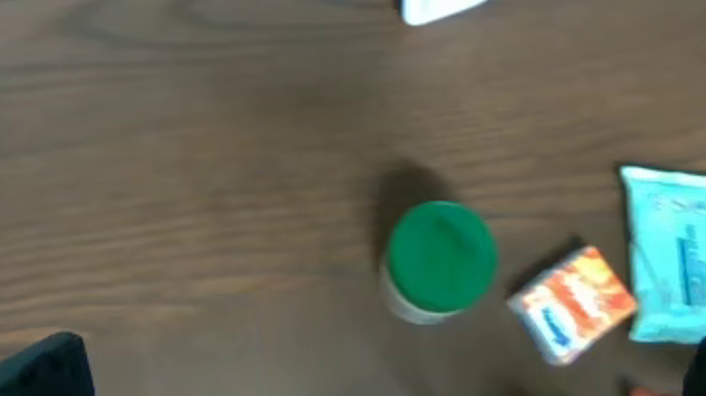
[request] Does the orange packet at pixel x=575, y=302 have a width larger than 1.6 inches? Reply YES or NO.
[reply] YES.
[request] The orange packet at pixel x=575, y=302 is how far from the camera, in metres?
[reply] 0.433 metres.
